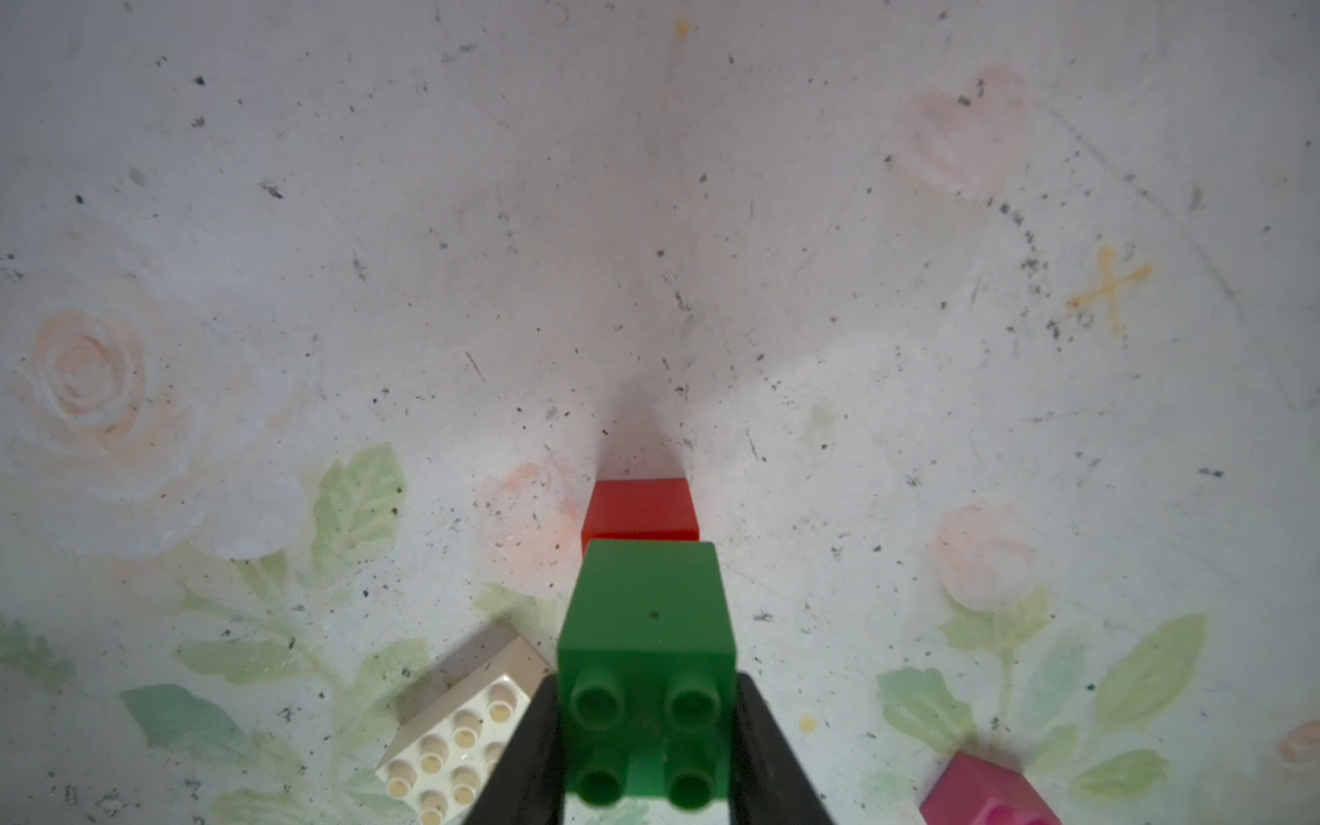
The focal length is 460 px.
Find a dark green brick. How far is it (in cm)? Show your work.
Location: (648, 677)
Edge pixels: (559, 672), (735, 676)
Apparent size = sqrt((735 - 559)^2 + (676 - 672)^2) = 176 px
Actual size: about 3.1 cm
Depth = focal length * actual size / apparent size = 460 * 3.1 / 176 = 8.1 cm
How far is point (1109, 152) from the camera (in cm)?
13.7
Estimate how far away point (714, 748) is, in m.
0.082
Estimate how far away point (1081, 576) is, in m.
0.169
